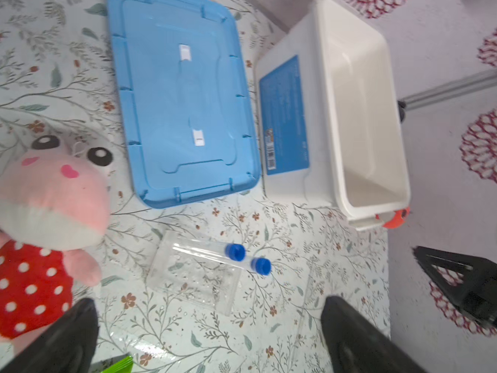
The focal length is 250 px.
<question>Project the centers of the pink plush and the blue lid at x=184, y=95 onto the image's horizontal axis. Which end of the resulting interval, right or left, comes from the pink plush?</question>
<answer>Left</answer>
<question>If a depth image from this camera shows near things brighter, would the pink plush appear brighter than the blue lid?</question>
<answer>Yes</answer>
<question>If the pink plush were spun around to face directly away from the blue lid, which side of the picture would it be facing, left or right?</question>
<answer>Left</answer>
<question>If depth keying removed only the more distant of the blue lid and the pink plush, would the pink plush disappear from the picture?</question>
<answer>No</answer>
